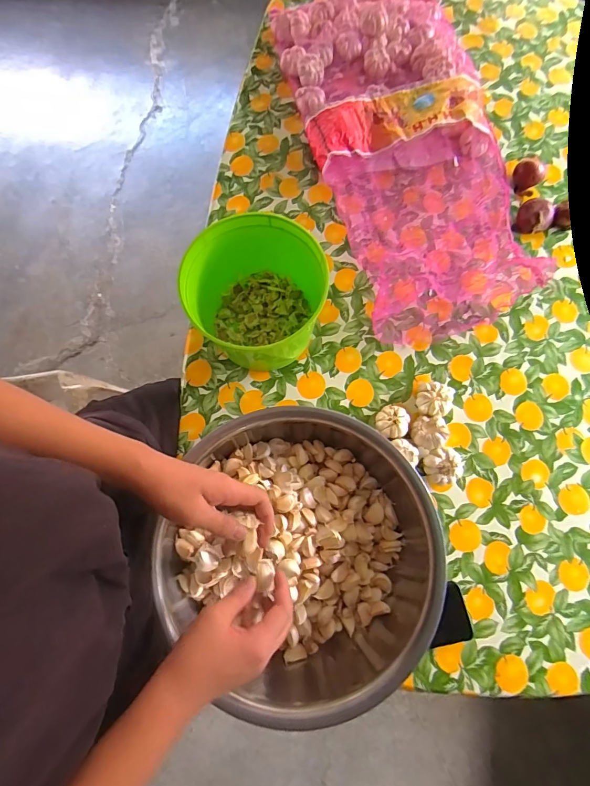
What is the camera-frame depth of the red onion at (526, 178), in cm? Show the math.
Opposite edges: (524, 158), (524, 193)
Real size across the view ≈ 6.8 cm
Size in pixels = 193 − 158 = 35 px
Focal length ≈ 400 px
Distance from the camera = focal length × real size / size in pixels = 400 × 6.8 / 35 = 77.7 cm
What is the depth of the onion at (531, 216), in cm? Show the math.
Opposite edges: (515, 216), (554, 216)
Real size across the view ≈ 7.3 cm
Size in pixels = 554 − 515 = 39 px
Distance from the camera = focal length × real size / size in pixels = 400 × 7.3 / 39 = 74.9 cm
